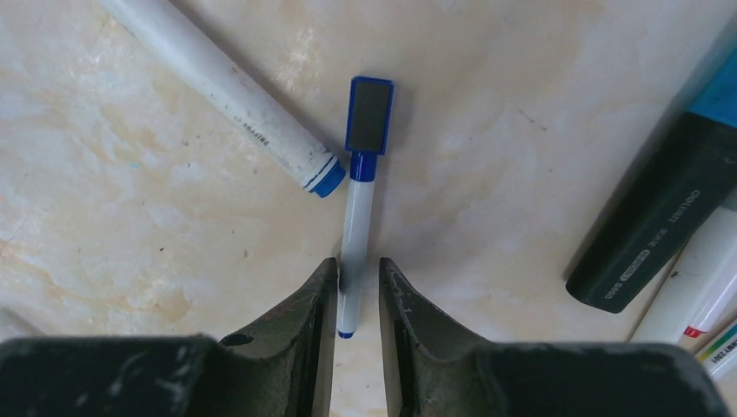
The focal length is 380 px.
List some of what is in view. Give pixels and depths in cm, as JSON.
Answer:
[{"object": "tabletop", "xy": [129, 218], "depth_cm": 14.8}, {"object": "thin white pen", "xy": [354, 227], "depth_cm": 13.7}]

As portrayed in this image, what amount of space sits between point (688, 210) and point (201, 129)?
16.6 centimetres

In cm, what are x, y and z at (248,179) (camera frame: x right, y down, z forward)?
(-4.4, -1.2, 13.9)

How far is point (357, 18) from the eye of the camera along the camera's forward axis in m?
0.115

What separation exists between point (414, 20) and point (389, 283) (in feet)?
0.264

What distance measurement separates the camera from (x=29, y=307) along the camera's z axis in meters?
0.170

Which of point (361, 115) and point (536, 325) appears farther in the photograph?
point (536, 325)

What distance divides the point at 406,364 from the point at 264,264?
0.325ft

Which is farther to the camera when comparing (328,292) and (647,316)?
(647,316)

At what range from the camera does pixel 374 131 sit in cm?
11.8

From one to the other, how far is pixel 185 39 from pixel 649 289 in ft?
0.629

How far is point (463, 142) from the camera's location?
0.427ft

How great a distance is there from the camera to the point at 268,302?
0.163 meters

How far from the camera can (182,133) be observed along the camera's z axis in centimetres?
13.3

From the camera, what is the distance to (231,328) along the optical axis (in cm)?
17.0

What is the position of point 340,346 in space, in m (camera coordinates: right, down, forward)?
(-0.013, 0.062, 0.171)

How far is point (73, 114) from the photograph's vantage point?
0.132 m
